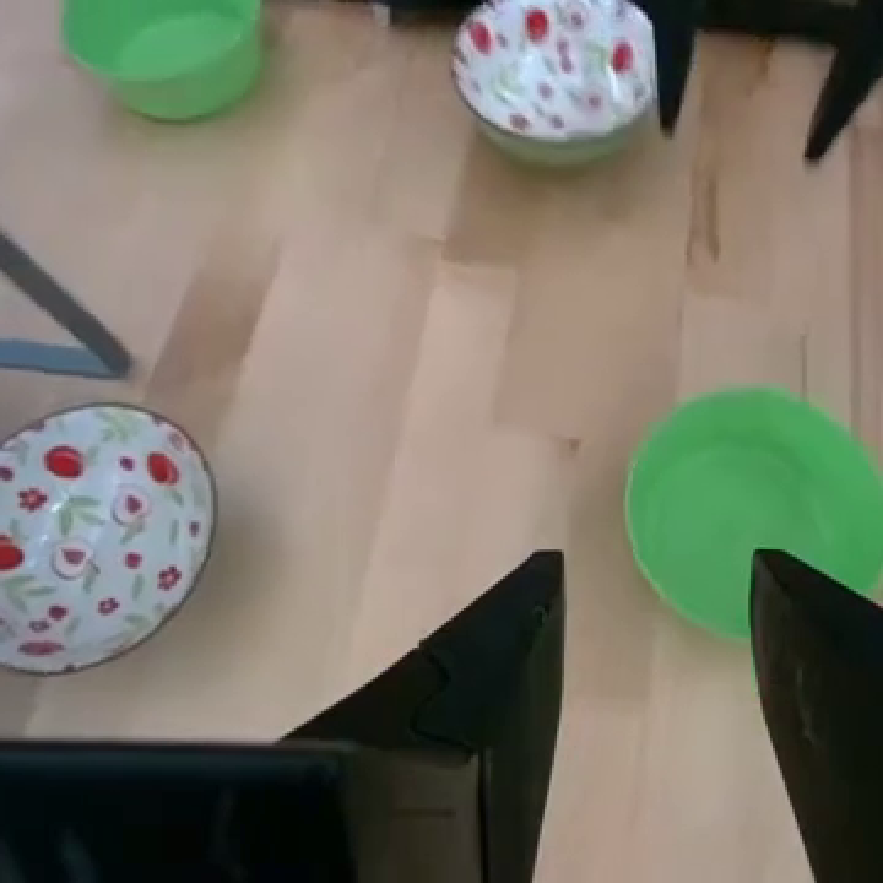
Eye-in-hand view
**State the distance between the gripper fingertips and the green bowl at pixel <754, 477>. Report lengths in millimeters. No need to be exact.**
313 mm

**How far forward, along the gripper's axis, is the patterned bowl at pixel <77, 526> from the tips of the jaws in millimeters? No need to be exact.**
254 mm

**Relative to where the hand is now, is the patterned bowl at pixel <77, 526> left or right?**
Left

